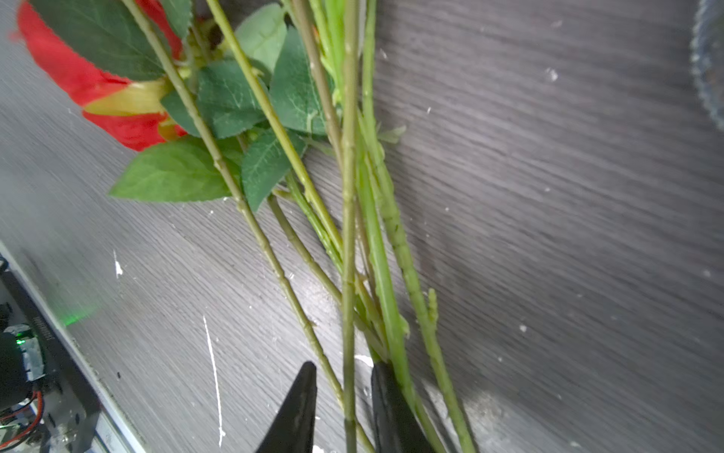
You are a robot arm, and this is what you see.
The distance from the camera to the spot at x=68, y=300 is 235 millimetres.
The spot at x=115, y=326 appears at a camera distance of 206 millimetres.
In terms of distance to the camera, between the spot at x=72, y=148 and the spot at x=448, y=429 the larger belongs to the spot at x=72, y=148.
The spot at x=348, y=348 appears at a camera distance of 87 millimetres.
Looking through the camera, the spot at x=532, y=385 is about 94 millimetres away.
